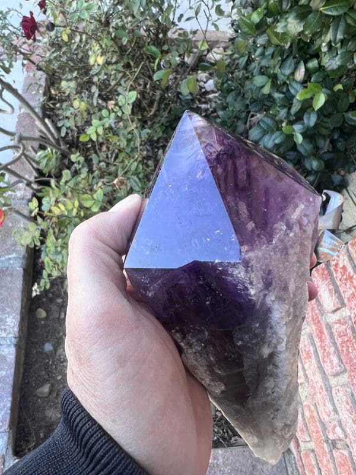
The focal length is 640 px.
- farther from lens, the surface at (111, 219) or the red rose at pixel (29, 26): the red rose at pixel (29, 26)
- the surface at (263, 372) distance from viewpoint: 35.9 inches
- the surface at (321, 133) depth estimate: 48.6 inches
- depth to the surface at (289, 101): 47.1 inches
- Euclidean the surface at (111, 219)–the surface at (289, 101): 18.6 inches
